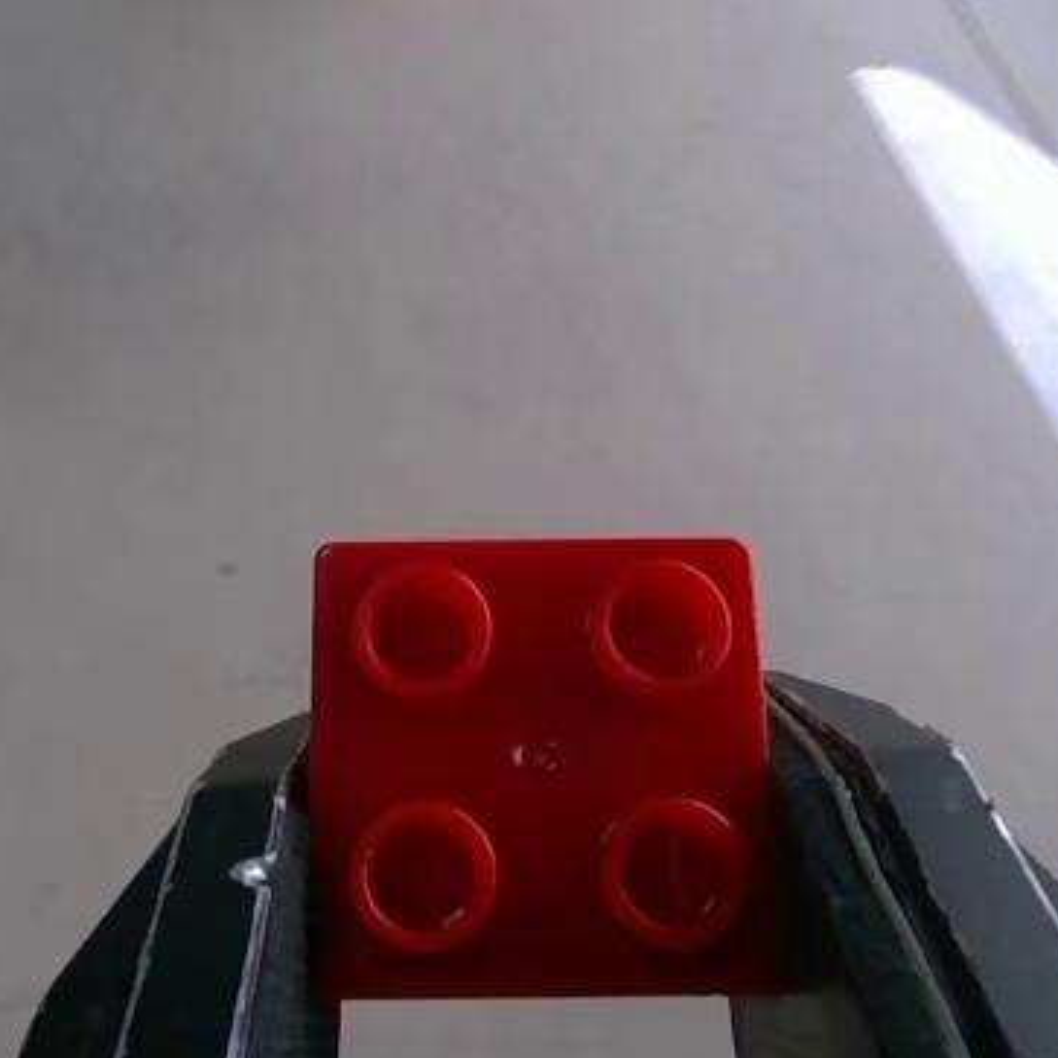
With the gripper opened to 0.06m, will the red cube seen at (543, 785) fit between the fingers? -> yes
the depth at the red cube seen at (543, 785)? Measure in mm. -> The red cube seen at (543, 785) sits about 77mm away.
